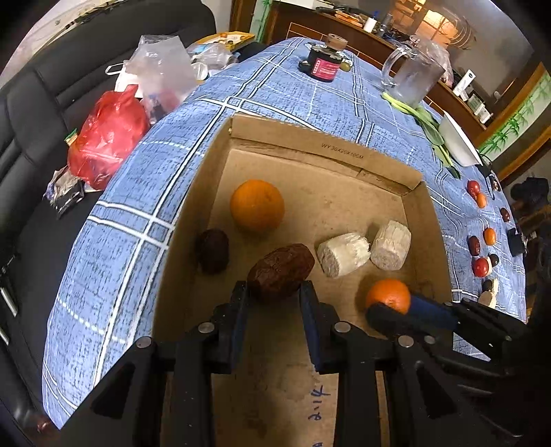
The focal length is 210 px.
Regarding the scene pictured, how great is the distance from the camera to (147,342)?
64 mm

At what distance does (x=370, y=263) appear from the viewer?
160mm

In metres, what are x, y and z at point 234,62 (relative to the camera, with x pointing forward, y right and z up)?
(0.671, -0.171, 0.713)

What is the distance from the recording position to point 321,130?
0.214m

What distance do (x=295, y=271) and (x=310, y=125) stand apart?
167 mm

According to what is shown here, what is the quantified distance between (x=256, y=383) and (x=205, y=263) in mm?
81

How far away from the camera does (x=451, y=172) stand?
0.877 ft

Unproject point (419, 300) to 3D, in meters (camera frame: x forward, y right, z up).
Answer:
(0.122, 0.106, -0.050)

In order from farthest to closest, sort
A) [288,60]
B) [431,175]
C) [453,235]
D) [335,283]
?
[288,60] > [431,175] > [453,235] > [335,283]

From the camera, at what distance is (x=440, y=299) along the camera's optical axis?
5.43 inches

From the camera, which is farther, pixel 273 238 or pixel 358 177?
pixel 358 177

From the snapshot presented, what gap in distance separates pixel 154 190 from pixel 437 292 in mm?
250

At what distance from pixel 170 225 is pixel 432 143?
465 millimetres

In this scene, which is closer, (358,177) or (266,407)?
(266,407)

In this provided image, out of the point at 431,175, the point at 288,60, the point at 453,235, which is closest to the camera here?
the point at 453,235

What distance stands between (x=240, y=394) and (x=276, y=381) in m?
0.024

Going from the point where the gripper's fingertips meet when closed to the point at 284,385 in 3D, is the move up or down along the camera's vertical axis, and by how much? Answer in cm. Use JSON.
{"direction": "down", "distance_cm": 6.2}

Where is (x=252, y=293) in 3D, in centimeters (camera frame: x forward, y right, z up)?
(11.9, -1.3, -3.6)

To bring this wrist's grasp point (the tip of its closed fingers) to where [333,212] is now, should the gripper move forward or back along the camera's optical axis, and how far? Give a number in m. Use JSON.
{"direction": "forward", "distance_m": 0.043}

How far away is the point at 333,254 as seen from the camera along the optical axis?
0.127 metres

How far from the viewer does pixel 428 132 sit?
0.313 meters

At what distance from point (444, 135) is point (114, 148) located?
737 mm

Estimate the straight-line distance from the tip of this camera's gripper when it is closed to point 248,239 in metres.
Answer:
0.037

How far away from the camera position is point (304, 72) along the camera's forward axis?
0.283 metres

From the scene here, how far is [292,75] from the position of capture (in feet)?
0.869

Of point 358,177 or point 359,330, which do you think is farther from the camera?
point 358,177

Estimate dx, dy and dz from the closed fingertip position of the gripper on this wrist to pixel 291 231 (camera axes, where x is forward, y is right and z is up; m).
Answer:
(0.025, 0.012, 0.035)
